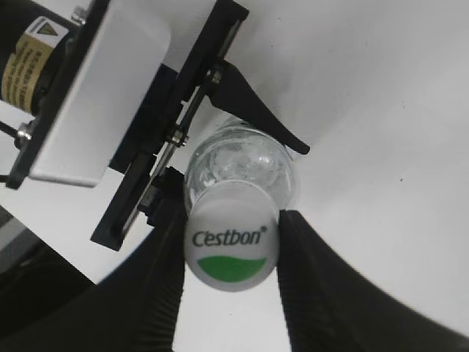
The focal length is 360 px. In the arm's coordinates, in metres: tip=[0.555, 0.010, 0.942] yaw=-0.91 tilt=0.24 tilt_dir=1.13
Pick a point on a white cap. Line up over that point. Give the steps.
White cap: at (232, 247)
Spot straight below the gripper: (232, 238)
Offset right in the image: about 0.000 m
Offset up in the image: about 0.002 m
Image right, in the arm's axes = (cos(yaw), sin(yaw)) = (cos(-0.91), sin(-0.91)) = (0.614, -0.790)
Image up, in the arm's axes = (-sin(yaw), cos(yaw)) = (0.790, 0.614)
Move = offset right * image right + offset up * image up = 0.000 * (0.614, -0.790) + 0.002 * (0.790, 0.614) = (0.002, 0.001) m
Goal = tip + move = (0.555, 0.010) + (0.002, 0.001) = (0.557, 0.011) m
Distance to move = sqrt(0.002^2 + 0.001^2) = 0.002 m
Lined up before moving (within 0.02 m)? 0.002 < 0.02, so yes
